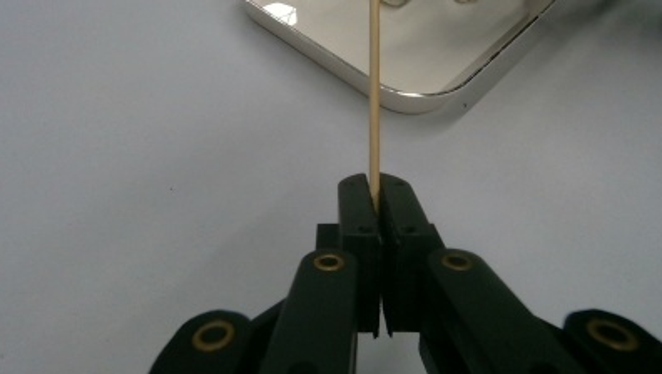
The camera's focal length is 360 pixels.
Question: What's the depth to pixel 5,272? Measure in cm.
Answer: 13.1

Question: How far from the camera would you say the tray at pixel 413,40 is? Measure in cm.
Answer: 20.4

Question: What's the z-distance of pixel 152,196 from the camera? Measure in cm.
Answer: 14.9

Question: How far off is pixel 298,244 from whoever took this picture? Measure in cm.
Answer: 14.0

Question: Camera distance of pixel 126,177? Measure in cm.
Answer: 15.3

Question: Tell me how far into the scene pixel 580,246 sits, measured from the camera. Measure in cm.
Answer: 14.3

